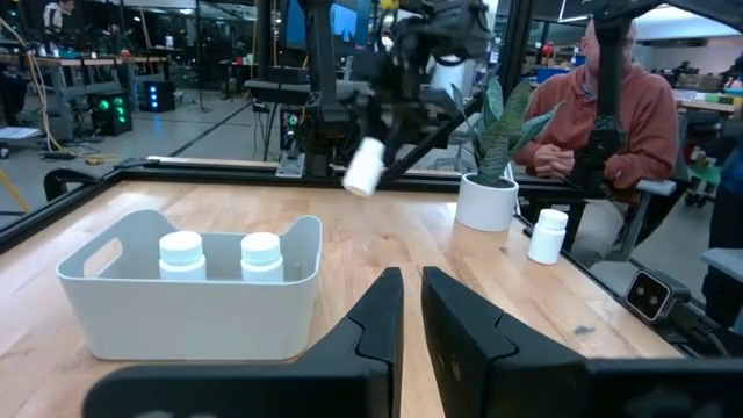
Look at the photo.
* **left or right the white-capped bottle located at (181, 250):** left
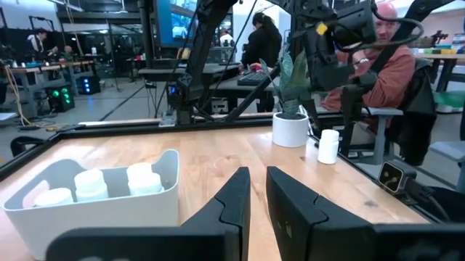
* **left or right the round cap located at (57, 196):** left
